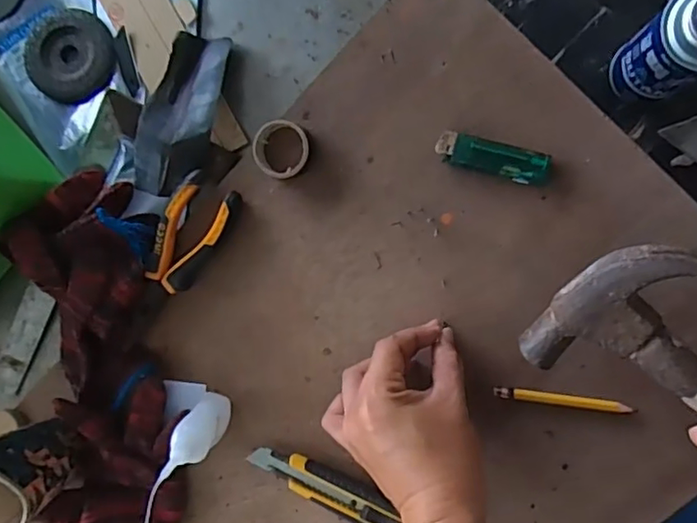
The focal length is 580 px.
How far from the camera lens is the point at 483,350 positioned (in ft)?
1.452

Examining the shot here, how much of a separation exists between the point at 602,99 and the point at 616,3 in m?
0.096

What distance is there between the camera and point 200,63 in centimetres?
47.2

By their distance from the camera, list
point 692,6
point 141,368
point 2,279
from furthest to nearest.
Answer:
point 2,279, point 141,368, point 692,6

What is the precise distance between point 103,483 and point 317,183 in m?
0.308

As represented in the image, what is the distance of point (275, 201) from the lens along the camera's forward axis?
0.468m

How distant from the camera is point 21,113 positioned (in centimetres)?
51.1

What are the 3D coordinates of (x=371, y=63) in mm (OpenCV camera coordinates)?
(17, -150, 440)

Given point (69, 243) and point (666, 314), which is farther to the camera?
point (69, 243)

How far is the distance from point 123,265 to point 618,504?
1.381 feet

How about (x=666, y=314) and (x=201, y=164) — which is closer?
(x=666, y=314)

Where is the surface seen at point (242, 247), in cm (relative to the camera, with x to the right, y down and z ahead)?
(-8.7, -1.1, 47.7)

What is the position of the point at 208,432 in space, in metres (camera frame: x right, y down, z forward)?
(-0.106, 0.130, 0.447)

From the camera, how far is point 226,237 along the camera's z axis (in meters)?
0.475

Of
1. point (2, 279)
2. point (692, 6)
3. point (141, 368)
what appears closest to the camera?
point (692, 6)

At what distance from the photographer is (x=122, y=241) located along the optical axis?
0.451 meters

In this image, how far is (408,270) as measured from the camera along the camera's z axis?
450 millimetres

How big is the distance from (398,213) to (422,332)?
95 millimetres

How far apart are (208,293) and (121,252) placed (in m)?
0.075

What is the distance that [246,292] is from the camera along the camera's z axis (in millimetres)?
479

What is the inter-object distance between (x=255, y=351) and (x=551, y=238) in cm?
25.0

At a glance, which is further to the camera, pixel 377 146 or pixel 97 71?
pixel 97 71

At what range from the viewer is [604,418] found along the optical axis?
0.433 m
